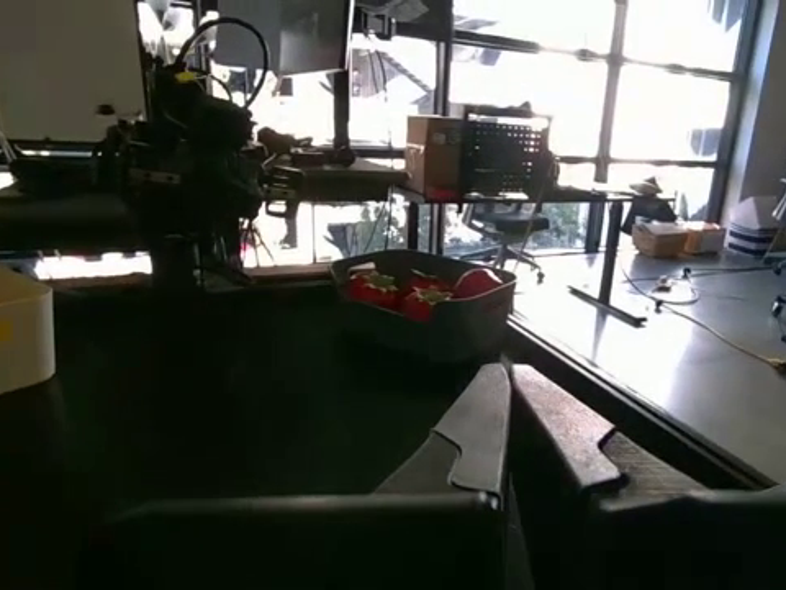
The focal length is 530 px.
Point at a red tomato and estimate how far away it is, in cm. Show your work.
Pixel: (478, 281)
Opposite edges: (456, 287), (497, 277)
Apparent span = √((497 - 456)² + (287 - 277)²) = 42 px
Physical span ≈ 4.8 cm
Depth = focal length × physical span / apparent span = 530 × 4.8 / 42 = 60.6 cm
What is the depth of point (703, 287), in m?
4.09
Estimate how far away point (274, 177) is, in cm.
58.6
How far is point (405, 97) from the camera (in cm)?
361.2
